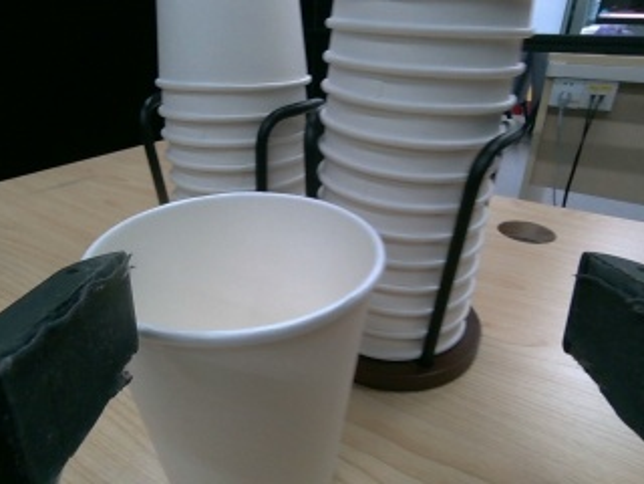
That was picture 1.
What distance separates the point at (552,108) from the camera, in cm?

It's roughly 139.3cm from the lens.

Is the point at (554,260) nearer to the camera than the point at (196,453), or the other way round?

The point at (196,453), by the look of it.

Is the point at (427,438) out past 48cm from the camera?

No.

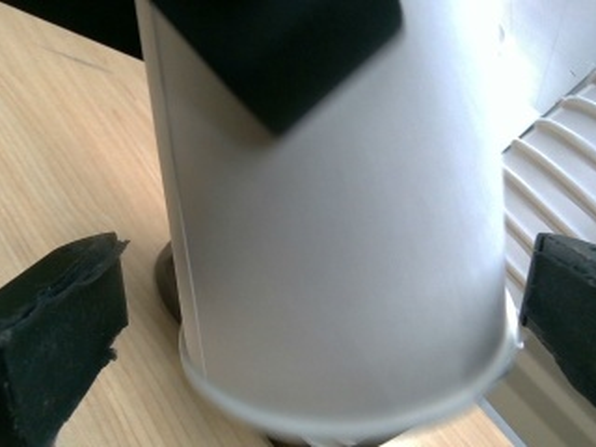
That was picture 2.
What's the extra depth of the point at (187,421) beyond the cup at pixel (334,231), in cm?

The gap is 14.2cm.

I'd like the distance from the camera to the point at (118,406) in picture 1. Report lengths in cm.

21.0cm.

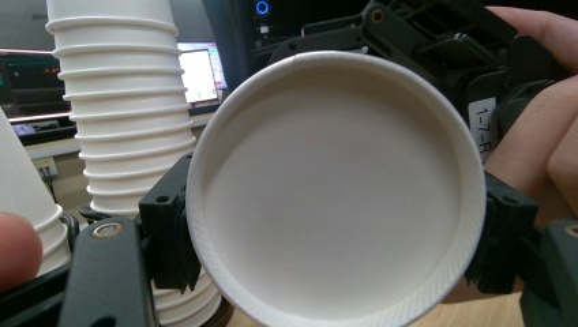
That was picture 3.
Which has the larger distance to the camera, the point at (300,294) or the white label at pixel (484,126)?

The white label at pixel (484,126), by depth.

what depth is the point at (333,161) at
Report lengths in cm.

Around 7.9cm.

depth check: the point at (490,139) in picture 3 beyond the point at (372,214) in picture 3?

Yes.

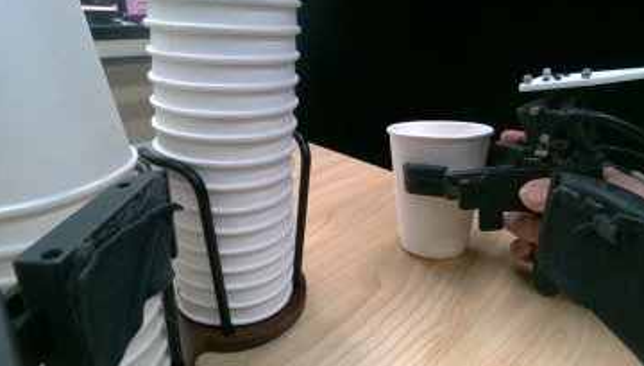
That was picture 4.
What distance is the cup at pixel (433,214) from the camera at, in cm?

32.5cm, roughly.

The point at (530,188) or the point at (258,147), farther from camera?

The point at (530,188).

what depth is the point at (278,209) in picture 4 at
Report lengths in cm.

Somewhere near 24.2cm.

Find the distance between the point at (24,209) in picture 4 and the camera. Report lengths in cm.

Close to 13.7cm.

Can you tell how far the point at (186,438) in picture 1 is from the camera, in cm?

Around 12.4cm.

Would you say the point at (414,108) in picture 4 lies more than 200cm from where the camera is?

No.

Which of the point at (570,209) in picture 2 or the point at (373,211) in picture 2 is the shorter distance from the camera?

The point at (373,211) in picture 2 is in front.

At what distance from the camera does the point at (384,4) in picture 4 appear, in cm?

The depth is 120.3cm.

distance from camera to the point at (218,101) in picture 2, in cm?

Around 6.3cm.

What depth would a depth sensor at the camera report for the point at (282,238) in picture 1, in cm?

Roughly 17.3cm from the viewpoint.

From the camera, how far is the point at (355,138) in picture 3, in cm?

Estimated at 7.9cm.

